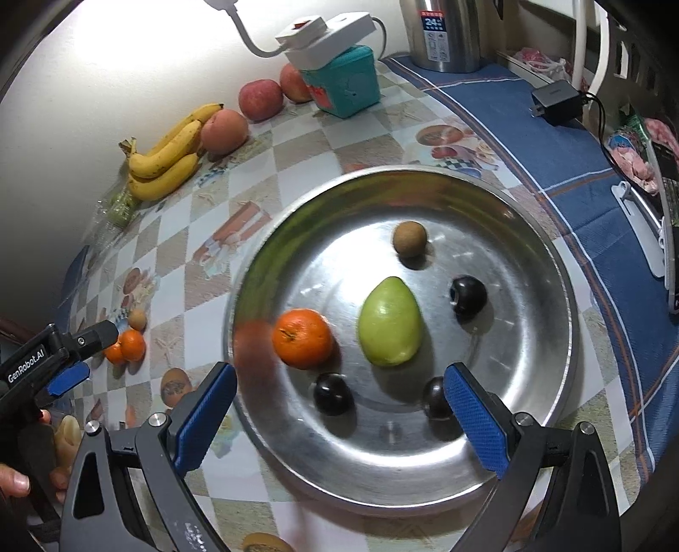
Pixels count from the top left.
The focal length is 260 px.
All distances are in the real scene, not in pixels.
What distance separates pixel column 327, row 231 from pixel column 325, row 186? 3.7cm.
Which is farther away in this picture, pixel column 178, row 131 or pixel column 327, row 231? Pixel column 178, row 131.
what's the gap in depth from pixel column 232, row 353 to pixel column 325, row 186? 2.9cm.
